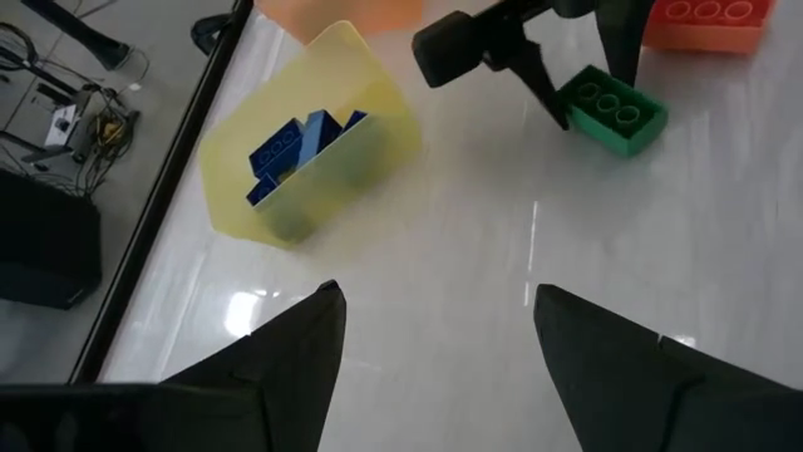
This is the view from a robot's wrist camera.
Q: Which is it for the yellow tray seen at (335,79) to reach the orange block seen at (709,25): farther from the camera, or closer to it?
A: Closer
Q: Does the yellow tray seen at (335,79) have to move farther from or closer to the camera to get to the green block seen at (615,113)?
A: Closer
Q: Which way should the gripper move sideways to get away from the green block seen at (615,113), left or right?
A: Left
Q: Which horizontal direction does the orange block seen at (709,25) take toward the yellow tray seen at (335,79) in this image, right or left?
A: Left
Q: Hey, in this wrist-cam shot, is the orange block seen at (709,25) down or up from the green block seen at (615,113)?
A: Up
